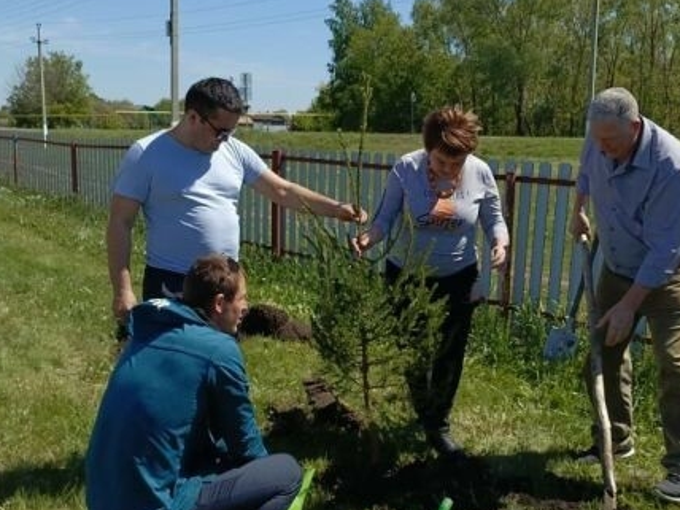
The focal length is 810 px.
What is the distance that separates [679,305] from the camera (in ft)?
12.0

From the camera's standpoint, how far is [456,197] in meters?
3.94

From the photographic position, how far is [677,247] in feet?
11.1

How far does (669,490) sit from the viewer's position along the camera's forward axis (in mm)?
3728

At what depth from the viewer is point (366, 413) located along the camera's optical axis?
12.9ft

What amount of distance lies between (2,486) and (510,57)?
48546 millimetres

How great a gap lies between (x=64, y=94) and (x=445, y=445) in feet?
270

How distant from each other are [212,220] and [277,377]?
218 cm

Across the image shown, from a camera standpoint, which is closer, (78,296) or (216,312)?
(216,312)

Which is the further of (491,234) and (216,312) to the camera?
(491,234)

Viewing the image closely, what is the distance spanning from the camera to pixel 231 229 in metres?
3.71

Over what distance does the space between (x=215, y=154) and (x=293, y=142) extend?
31511mm

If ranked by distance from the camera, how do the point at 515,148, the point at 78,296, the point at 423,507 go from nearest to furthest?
the point at 423,507 → the point at 78,296 → the point at 515,148

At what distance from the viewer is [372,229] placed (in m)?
4.02

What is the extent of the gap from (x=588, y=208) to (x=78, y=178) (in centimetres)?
1135

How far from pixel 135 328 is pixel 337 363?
1.18 metres

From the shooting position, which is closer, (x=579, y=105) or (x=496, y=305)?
(x=496, y=305)

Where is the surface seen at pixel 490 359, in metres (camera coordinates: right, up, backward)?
(1.10, -0.77, -5.89)

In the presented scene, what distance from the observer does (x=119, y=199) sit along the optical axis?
3.53 meters

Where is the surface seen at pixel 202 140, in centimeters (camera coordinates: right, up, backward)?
(-59, 49, -351)

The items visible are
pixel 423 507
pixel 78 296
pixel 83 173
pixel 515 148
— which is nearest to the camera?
pixel 423 507

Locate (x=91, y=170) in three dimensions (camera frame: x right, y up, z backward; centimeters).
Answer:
(-453, 154, -1504)

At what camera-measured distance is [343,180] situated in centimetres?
912
